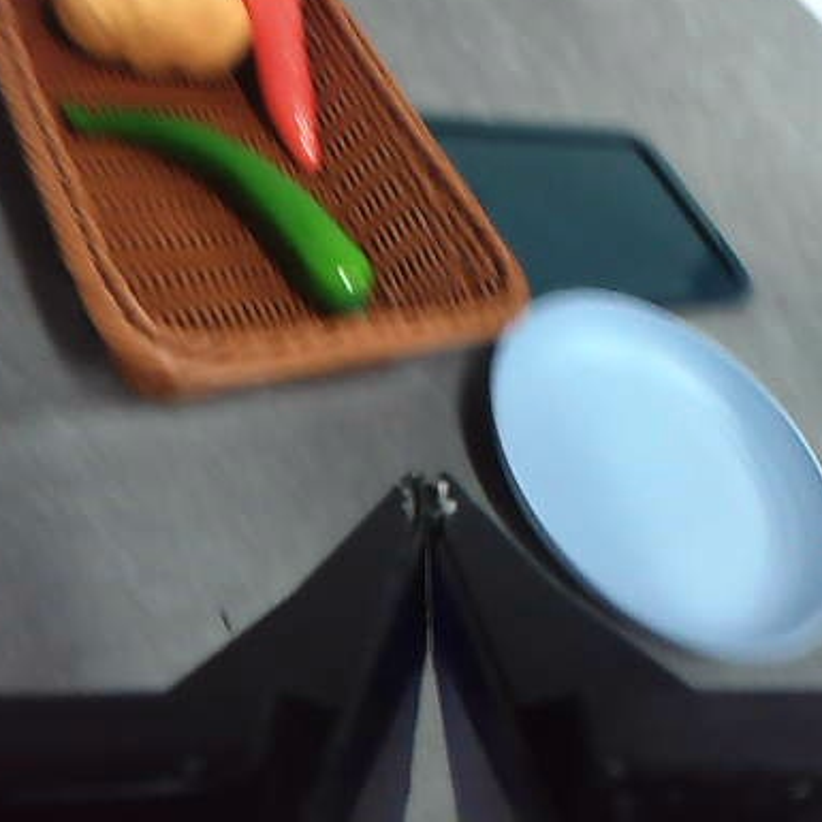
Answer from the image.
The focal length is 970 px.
Q1. Can you confirm whether the gripper is to the right of the blue plate at (669, 481)? Write 1 for yes and 0 for no.
A1. 0

Q2. From the camera's view, to reach the blue plate at (669, 481), which way must the basket at (188, 357) travel horizontally?
A2. right

Q3. right or left: where does the blue plate at (669, 481) have to go to get to the yellow fruit at (150, 1)?
A3. left

Q4. Toward which side of the frame must the pepper be moved to get to the yellow fruit at (150, 1)? Say left or right.
A4. left

Q5. On which side of the gripper's jaws does the carrot appear in the photo, left or right?
A5. left

